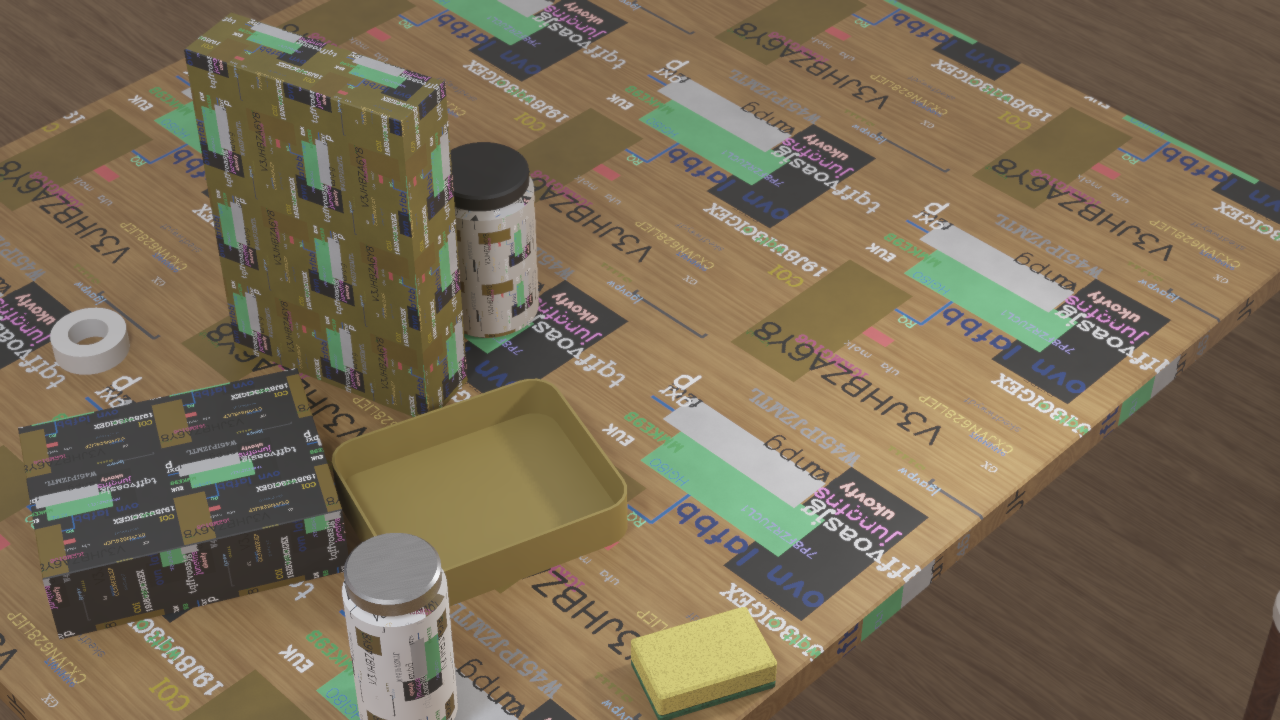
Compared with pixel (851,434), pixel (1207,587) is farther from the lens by 3.8ft.
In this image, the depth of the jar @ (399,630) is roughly 4.3ft.
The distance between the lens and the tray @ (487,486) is 5.2ft.
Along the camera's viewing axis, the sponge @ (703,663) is 4.7ft out.
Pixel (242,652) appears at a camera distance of 4.8ft.
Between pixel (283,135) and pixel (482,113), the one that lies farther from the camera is pixel (482,113).
